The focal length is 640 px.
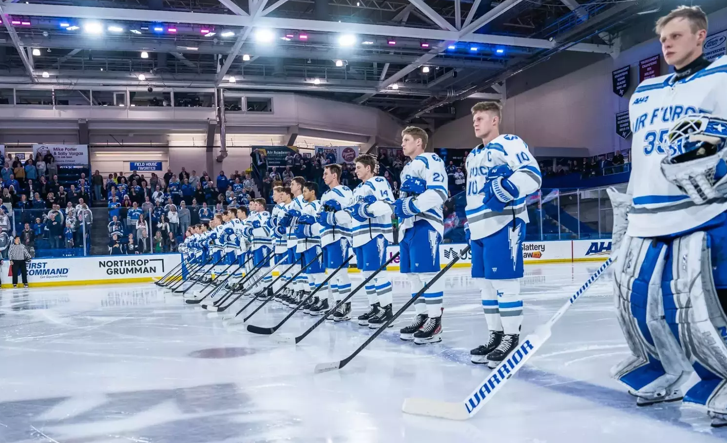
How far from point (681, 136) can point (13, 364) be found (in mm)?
4244

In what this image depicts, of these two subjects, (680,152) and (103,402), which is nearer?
(680,152)

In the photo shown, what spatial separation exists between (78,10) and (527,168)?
478 inches

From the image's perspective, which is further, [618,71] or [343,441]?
[618,71]

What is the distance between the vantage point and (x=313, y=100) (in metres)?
25.5

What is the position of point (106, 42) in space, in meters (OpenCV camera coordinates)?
(-6.45, -4.48, 16.21)

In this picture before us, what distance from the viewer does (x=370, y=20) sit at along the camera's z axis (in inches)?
669

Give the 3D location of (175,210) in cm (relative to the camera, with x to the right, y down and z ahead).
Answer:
(-420, -24, 1436)

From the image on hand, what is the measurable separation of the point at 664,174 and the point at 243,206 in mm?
8721

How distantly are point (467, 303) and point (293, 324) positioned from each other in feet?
6.81

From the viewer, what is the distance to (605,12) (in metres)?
15.7

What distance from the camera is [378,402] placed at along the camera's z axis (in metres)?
2.89

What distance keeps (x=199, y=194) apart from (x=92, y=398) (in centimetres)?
1626

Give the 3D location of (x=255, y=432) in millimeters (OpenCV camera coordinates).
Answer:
(-420, 824, 2496)

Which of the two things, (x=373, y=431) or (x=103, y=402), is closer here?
(x=373, y=431)

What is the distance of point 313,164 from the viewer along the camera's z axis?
21.4m

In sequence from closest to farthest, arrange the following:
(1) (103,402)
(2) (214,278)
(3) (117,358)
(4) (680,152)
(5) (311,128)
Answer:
(4) (680,152) → (1) (103,402) → (3) (117,358) → (2) (214,278) → (5) (311,128)

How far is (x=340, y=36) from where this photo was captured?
1544 centimetres

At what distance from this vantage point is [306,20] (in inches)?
564

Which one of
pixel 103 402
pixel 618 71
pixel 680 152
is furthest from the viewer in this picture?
pixel 618 71

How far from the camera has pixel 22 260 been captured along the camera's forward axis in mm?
13267

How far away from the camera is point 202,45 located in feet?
54.7

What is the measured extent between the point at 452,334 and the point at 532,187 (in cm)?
180
